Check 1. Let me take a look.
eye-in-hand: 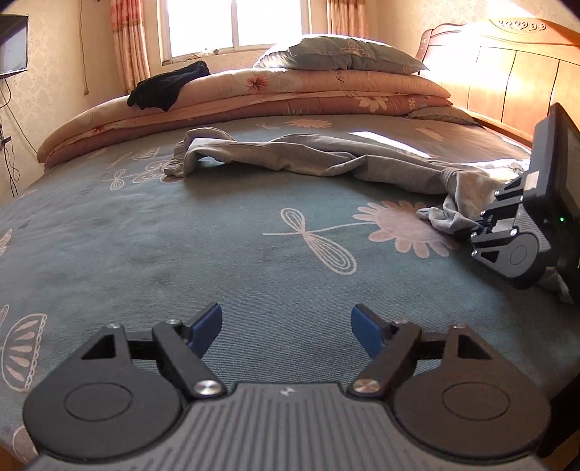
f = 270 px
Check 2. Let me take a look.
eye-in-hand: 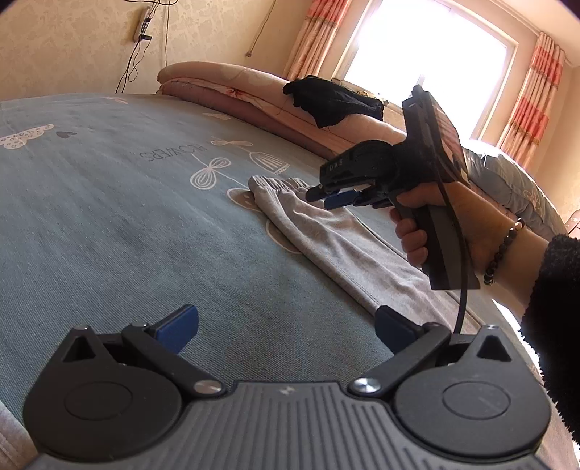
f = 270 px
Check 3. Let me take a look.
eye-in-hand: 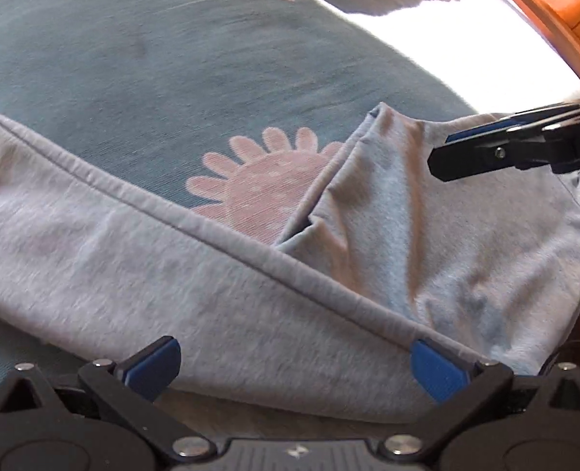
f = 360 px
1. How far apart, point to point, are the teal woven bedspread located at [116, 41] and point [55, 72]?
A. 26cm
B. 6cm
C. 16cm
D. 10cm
B. 6cm
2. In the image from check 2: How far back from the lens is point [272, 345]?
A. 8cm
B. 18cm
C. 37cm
B. 18cm
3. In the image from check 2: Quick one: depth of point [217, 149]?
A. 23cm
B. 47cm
B. 47cm
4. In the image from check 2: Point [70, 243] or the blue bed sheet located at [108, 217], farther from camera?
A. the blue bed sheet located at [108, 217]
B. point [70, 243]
A. the blue bed sheet located at [108, 217]
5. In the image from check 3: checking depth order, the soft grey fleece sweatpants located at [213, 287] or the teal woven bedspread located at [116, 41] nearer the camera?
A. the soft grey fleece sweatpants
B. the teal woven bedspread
A. the soft grey fleece sweatpants
